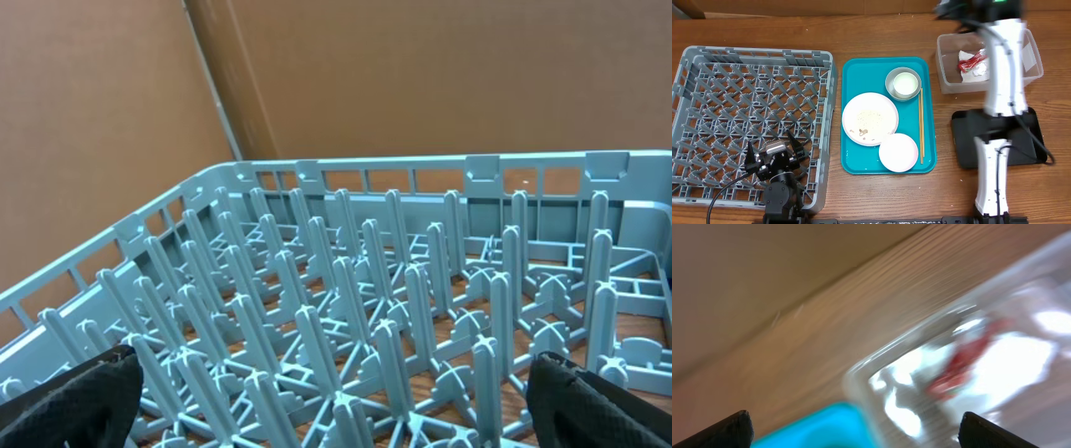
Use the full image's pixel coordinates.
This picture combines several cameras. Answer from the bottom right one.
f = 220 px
does the gripper need to shift left to line up with the wrapper at column 964, row 358

no

I need the approach-axis distance from the fingertips to the wrapper at column 964, row 358. In millimetres, please.

about 193 mm

